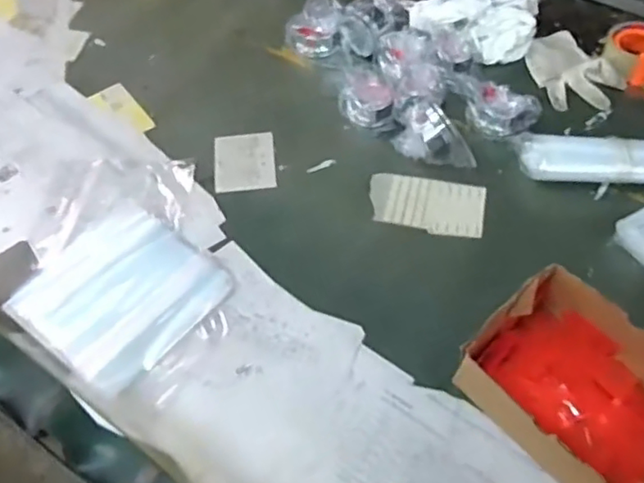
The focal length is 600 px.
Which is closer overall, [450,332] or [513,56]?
[450,332]

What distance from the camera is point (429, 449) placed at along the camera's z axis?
2.040 feet

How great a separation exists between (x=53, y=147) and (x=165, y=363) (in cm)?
39.7

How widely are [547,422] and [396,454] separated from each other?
0.509 feet

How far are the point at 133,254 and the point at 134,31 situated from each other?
0.444 meters

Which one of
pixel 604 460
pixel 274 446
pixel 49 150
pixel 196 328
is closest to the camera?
pixel 604 460

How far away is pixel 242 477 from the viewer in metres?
0.619

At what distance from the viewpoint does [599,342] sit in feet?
2.122

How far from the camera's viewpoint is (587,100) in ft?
2.805

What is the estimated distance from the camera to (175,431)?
2.120 ft

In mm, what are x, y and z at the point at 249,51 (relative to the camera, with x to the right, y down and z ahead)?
(-118, -312, 981)

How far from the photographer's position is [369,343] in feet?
2.264

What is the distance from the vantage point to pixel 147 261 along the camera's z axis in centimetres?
77.2

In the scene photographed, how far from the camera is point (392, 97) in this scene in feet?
2.796

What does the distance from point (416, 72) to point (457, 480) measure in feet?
1.812

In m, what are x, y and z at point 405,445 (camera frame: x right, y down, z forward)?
(0.087, 0.212, 0.627)

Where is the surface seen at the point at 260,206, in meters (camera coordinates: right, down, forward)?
(-0.081, -0.047, 0.806)

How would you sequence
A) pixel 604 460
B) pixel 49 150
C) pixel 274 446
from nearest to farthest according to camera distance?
pixel 604 460 → pixel 274 446 → pixel 49 150

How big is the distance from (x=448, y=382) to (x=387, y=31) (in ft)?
1.788

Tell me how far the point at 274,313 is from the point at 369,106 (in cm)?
33.8

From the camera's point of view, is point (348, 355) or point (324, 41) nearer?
point (348, 355)

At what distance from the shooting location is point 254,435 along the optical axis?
64.3cm

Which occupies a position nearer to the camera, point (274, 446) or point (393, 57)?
point (274, 446)
